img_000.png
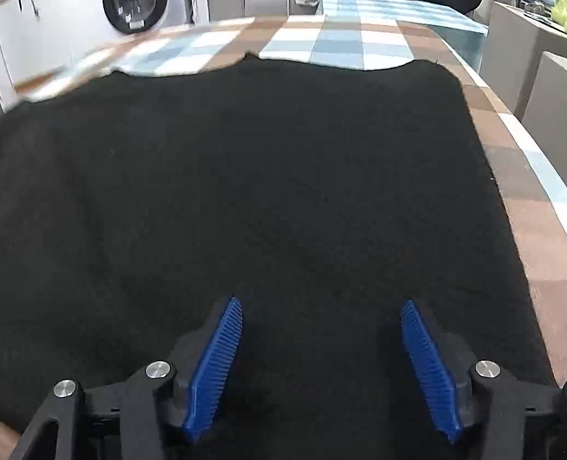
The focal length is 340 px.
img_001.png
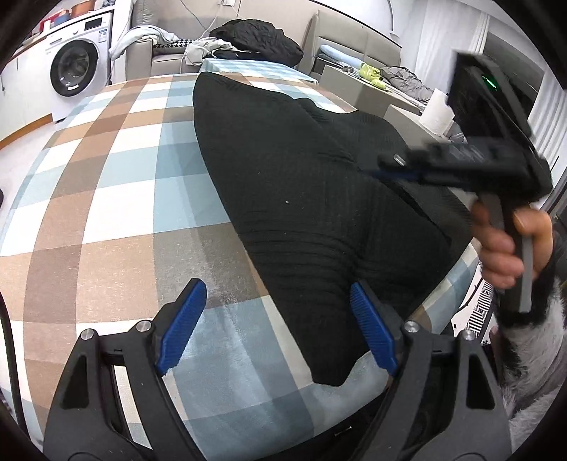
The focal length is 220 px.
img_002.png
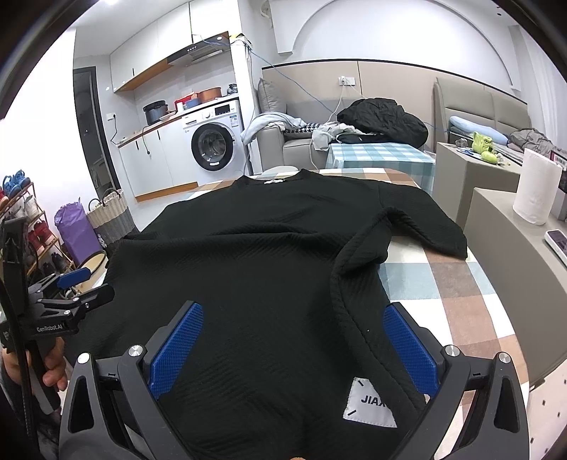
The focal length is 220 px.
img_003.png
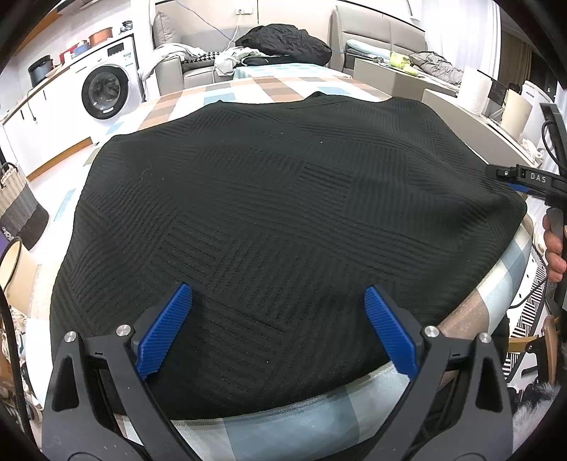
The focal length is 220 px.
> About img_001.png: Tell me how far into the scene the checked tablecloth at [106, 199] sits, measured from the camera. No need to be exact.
about 17 centimeters
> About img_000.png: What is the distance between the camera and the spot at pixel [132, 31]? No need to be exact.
about 184 centimeters
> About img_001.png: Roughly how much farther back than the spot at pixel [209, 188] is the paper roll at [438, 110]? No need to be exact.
about 25 centimeters
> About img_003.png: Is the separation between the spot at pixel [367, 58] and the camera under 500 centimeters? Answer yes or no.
yes
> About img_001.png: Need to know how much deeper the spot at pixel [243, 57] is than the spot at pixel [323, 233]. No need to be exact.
about 125 centimeters
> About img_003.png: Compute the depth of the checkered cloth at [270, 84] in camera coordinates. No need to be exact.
about 52 centimeters
